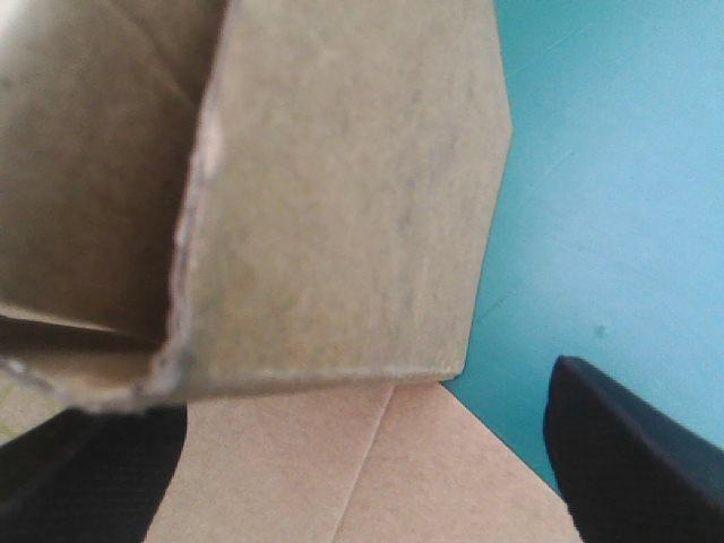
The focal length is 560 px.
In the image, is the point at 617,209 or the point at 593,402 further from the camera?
the point at 617,209

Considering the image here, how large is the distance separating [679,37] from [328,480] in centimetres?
22.1

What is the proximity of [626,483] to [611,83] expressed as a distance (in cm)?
17.5

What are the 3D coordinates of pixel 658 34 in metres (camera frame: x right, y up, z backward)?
(0.115, 0.082, -0.219)

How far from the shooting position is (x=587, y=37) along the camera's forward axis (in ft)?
0.743

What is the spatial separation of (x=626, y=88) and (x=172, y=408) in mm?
200

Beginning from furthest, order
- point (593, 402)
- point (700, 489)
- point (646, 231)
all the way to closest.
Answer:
point (646, 231) > point (593, 402) > point (700, 489)

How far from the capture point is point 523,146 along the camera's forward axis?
8.96 inches

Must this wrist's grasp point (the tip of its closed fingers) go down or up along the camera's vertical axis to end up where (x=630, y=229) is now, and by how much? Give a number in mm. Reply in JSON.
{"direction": "up", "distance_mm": 38}

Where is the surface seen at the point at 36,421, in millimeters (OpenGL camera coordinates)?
(-158, -86, -275)

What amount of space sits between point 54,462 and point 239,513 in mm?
180

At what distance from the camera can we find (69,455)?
78 millimetres

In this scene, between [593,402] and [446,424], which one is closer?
[593,402]

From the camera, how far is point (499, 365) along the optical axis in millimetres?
216

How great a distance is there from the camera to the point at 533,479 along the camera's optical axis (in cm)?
20.4

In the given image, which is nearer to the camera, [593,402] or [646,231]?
[593,402]

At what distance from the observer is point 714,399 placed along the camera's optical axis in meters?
0.193

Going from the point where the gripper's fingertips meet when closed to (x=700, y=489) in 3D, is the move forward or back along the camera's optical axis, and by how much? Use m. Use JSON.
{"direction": "back", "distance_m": 0.050}

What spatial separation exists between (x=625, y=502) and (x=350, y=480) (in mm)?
151

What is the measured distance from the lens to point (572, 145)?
0.222 m

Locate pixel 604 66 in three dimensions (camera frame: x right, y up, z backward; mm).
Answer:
(96, 71, -223)

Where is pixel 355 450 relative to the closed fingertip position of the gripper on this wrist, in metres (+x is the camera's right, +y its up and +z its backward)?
(-0.003, -0.050, -0.103)

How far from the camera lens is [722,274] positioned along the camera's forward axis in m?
0.199

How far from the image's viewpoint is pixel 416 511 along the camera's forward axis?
0.702 feet

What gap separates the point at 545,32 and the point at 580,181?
0.065 meters

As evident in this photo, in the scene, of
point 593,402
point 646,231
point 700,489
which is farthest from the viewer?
point 646,231

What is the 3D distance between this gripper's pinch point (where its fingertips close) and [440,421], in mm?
106
